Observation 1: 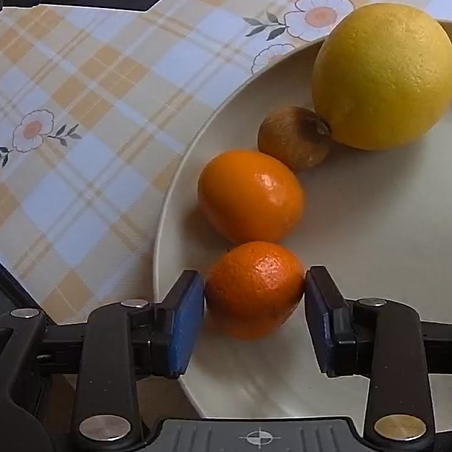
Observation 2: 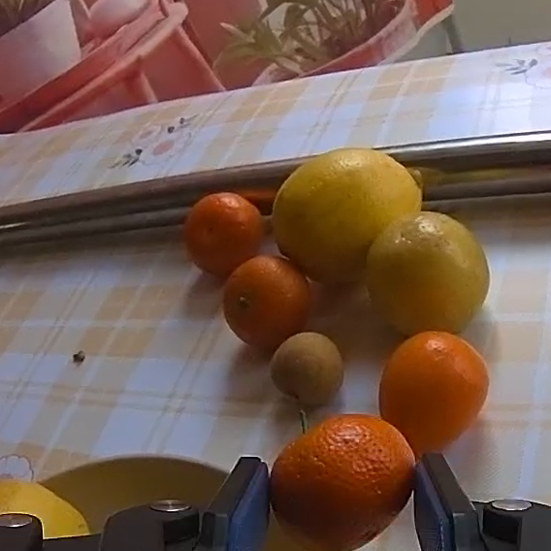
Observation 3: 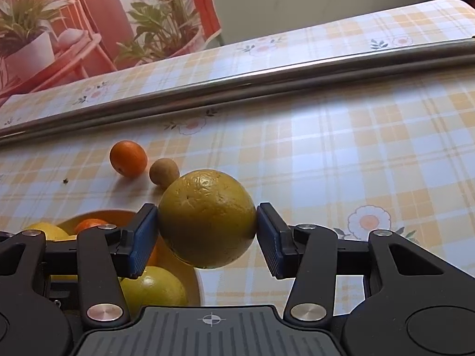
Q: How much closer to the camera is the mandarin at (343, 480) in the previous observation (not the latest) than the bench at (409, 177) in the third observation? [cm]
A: 9.8cm
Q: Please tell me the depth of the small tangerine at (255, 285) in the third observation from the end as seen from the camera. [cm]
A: 13.4cm
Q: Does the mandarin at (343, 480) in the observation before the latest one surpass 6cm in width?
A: no
